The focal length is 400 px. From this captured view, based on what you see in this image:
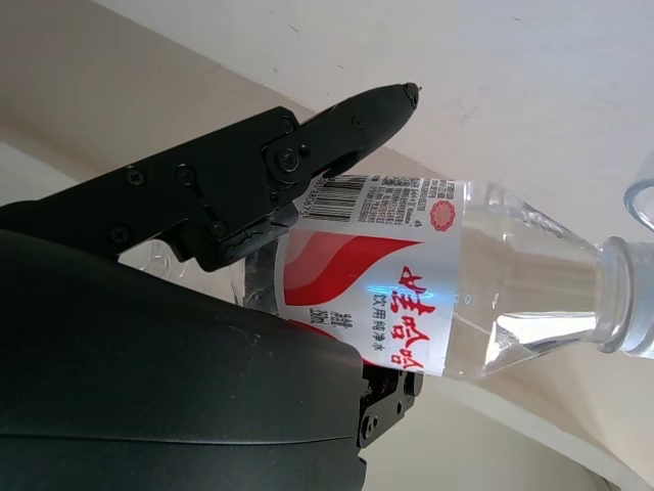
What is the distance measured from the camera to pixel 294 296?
10.1cm

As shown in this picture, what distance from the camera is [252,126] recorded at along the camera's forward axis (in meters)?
0.085

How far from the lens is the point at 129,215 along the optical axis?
0.072m

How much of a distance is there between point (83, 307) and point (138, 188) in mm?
29

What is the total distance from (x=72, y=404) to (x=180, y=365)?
0.55 inches

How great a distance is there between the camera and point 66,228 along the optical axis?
0.067 m

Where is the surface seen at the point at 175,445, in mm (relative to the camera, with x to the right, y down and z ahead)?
(-23, 29, 57)

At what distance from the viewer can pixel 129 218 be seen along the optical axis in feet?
0.236

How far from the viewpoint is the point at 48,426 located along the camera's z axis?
0.152ft

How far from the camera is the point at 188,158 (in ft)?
0.255

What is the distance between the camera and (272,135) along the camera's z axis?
0.087 meters

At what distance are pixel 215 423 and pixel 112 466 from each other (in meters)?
0.015

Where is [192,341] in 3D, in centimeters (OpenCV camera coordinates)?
(-2.1, 1.4, 6.0)

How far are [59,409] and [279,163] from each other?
0.057 metres

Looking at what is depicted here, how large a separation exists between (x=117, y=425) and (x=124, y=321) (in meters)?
0.013

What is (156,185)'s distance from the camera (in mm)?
74

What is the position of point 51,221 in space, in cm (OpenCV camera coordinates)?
(-4.7, -0.4, 6.6)
